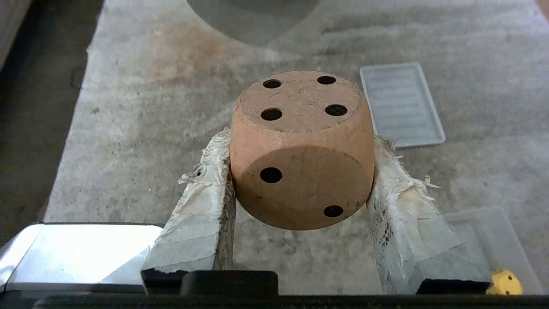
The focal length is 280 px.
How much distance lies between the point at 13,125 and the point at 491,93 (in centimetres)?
145.5

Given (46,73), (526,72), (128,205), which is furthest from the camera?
(46,73)

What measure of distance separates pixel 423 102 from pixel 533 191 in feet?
1.135

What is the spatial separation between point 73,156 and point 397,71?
1000 millimetres

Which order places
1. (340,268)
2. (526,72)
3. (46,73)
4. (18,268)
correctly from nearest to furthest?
(18,268) < (340,268) < (526,72) < (46,73)

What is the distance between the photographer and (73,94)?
0.897 metres

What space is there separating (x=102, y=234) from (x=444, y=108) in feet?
2.894

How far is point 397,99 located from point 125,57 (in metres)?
0.895

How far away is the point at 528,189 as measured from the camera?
2.286 ft

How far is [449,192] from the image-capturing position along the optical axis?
0.700 meters

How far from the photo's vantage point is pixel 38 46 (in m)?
0.993

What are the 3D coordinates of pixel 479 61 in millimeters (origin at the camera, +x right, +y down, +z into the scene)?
(634, -300, 848)

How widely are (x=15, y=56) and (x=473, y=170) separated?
1.508 meters

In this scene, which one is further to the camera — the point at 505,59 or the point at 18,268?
the point at 505,59

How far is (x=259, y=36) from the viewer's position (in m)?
0.939

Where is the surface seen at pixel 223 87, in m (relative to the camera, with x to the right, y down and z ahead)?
(-0.159, -0.219, 0.866)

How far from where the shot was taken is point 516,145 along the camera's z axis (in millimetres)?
741

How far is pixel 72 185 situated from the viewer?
0.775m

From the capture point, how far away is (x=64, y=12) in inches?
41.51

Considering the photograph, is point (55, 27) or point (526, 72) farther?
point (55, 27)

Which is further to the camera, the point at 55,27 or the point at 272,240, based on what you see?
the point at 55,27

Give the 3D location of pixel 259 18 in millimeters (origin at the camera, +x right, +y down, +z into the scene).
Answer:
(-53, -489, 971)

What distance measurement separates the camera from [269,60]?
0.895 metres
